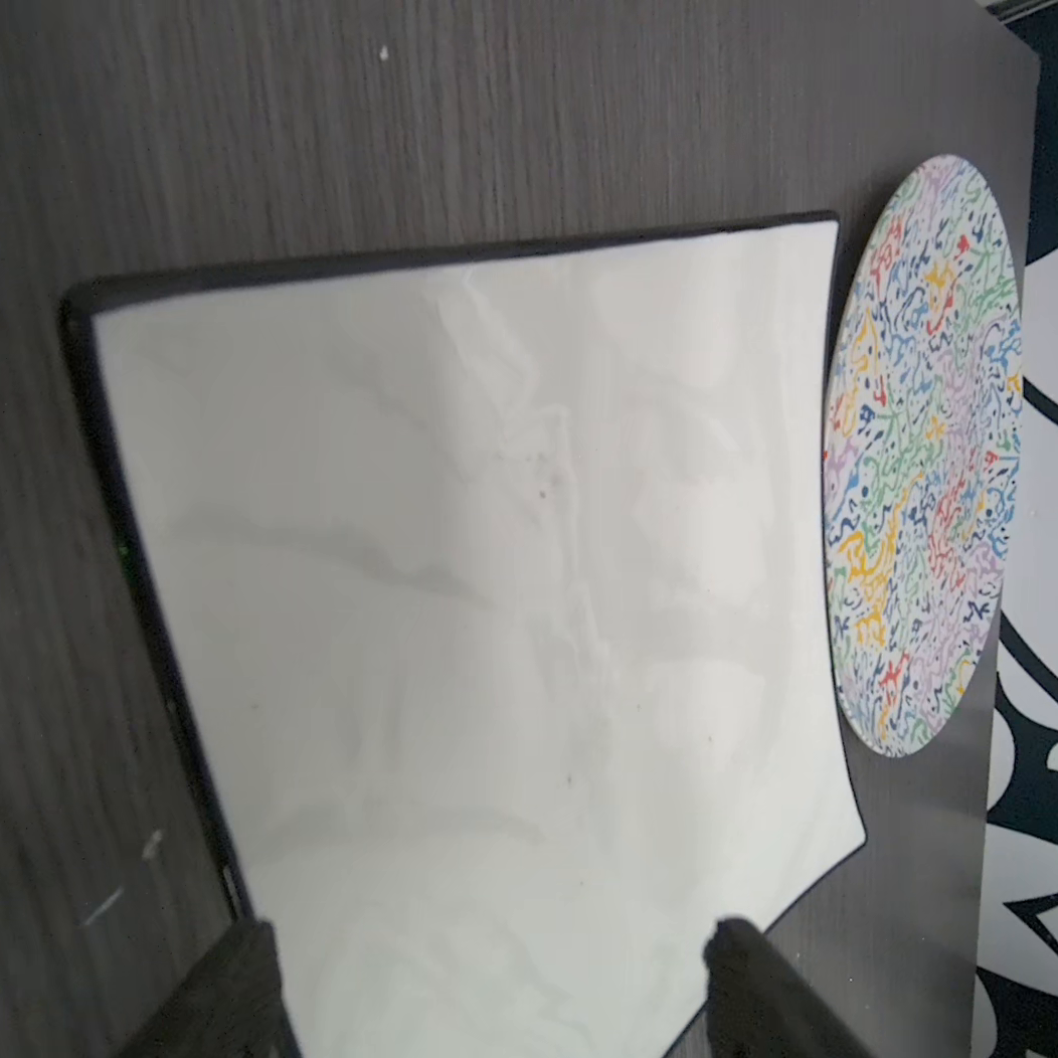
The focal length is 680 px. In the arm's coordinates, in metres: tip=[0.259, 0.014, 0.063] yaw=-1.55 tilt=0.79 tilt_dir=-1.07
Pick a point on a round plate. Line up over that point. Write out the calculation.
Round plate: at (925, 374)
Where the gripper would land: (299, 830)
Error right in the picture ~ 0.308 m
Error up in the picture ~ 0.109 m
Picture right, in the arm's axes = (cos(yaw), sin(yaw)) = (cos(-1.55), sin(-1.55)) = (0.021, -1.000)
Picture up, in the arm's axes = (-sin(yaw), cos(yaw)) = (1.000, 0.021)
Move = error right * picture right + error up * picture up = 0.308 * (0.021, -1.000) + 0.109 * (1.000, 0.021) = (0.115, -0.306) m
Goal = tip + move = (0.259, 0.014) + (0.115, -0.306) = (0.374, -0.292) m
Length of the move = sqrt(0.115**2 + (-0.306)**2) = 0.327 m
Lined up already (within 0.02 m)? 0.327 >= 0.02, so no
